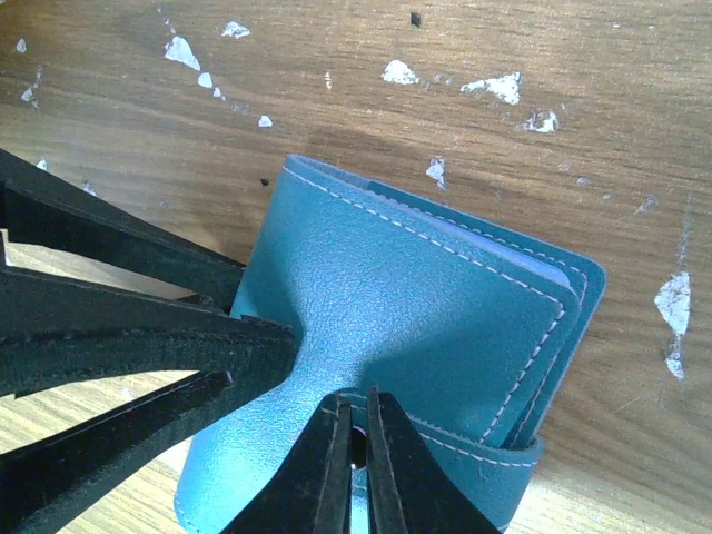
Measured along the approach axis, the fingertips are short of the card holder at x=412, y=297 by 0.008 m.
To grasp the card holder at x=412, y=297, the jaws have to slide right.
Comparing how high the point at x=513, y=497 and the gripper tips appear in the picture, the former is lower.
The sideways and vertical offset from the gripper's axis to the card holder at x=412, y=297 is 0.011 m right and 0.026 m up.
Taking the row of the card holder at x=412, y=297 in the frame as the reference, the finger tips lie below it.
